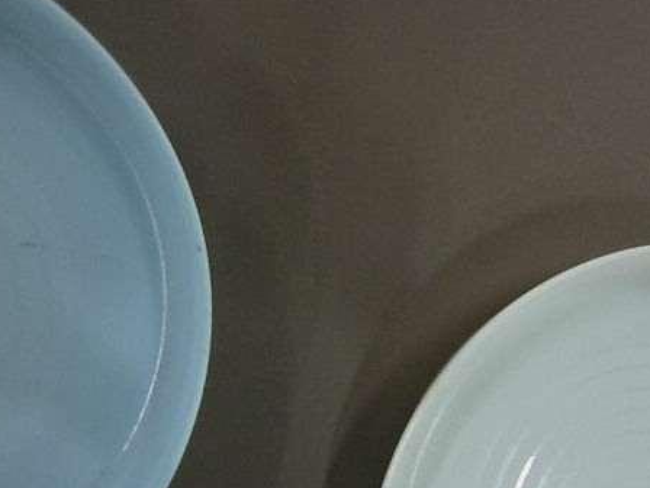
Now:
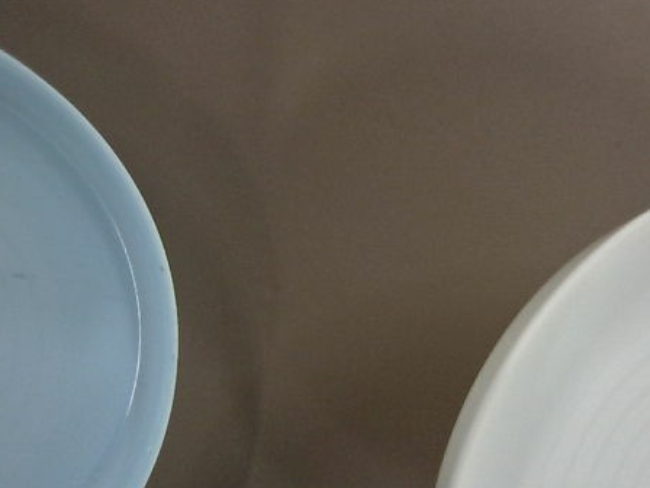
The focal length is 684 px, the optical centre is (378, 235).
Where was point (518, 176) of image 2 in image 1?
[636, 170]
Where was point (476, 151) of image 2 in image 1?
[587, 133]
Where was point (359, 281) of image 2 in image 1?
[422, 286]
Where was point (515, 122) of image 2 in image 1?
[640, 101]
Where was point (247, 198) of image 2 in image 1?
[289, 164]
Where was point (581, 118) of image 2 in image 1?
out of view
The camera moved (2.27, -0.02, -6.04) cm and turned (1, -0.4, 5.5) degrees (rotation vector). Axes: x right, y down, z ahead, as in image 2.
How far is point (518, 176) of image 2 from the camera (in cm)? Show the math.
Same point in image 1: (636, 170)
Lens distortion: small
Without the rotation = (636, 170) rotated by (-1, 0.4, -5.5) degrees = (634, 157)
Disparity in x = 634 - 518 = 116 px
Pixels from centre = 634 - 378 = 256 px
Depth = (focal length × move right - pixels from centre × move ahead) / disparity = (684 × 2.27 - 256 × (-6.04)) / 116 = (1552.68 - (-1546.24)) / 116 = 3098.92 / 116 = 26.7 cm
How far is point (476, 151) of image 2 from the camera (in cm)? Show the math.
Same point in image 1: (587, 133)
Lens distortion: small
Without the rotation = (587, 133) rotated by (-1, 0.4, -5.5) degrees = (581, 125)
Disparity in x = 581 - 476 = 105 px
Pixels from centre = 581 - 378 = 203 px
Depth = (focal length × move right - pixels from centre × move ahead) / disparity = (684 × 2.27 - 203 × (-6.04)) / 105 = (1552.68 - (-1226.12)) / 105 = 2778.8 / 105 = 26.5 cm
